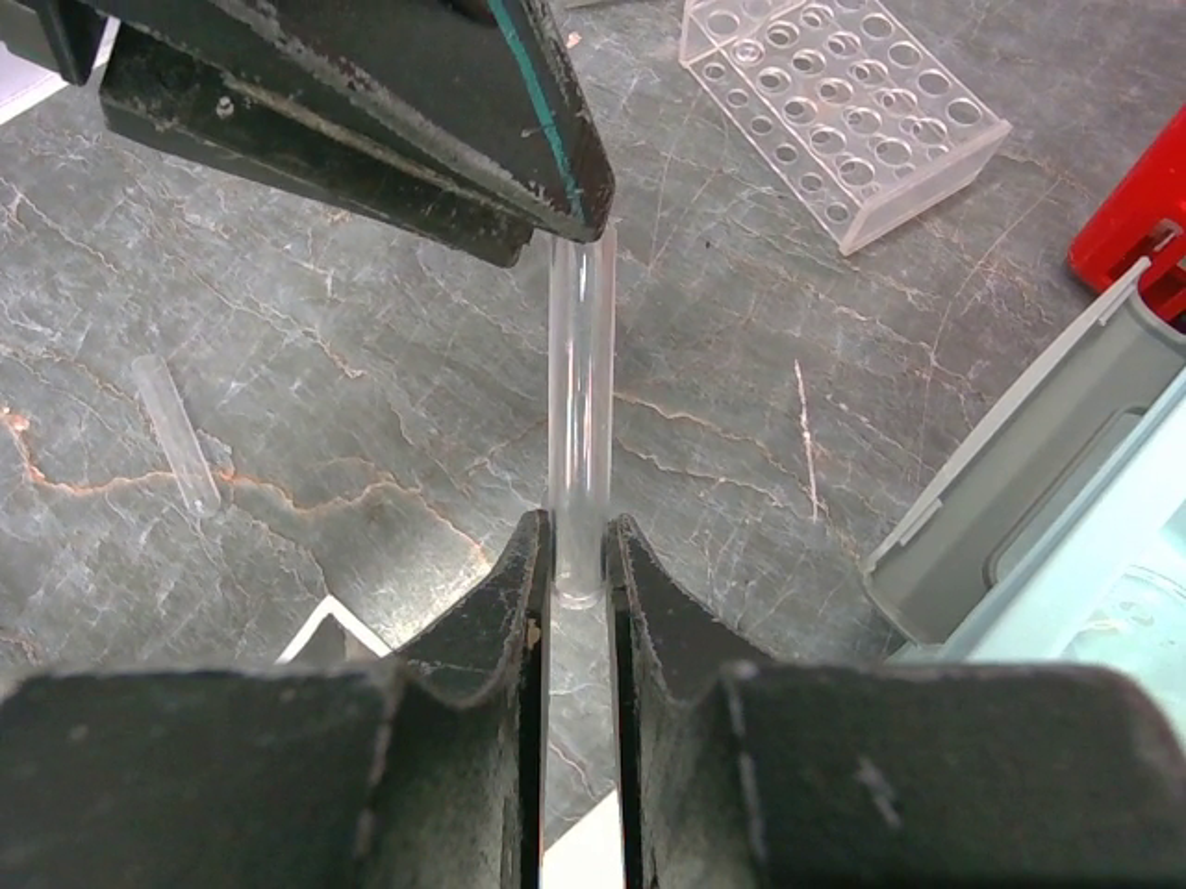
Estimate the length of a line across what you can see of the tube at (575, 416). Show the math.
Physical span ~ 1.3 cm
Edge pixels: (549, 416), (611, 416)
Apparent span = 611 - 549 = 62 px
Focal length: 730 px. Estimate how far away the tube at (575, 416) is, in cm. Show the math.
Depth = focal length * physical span / apparent span = 730 * 1.3 / 62 = 15.3 cm
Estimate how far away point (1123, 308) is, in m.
0.17
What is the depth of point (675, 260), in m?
0.32
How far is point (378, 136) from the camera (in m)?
0.11
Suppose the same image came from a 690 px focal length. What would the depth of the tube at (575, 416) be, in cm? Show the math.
Depth = focal length * physical span / apparent span = 690 * 1.3 / 62 = 14.5 cm
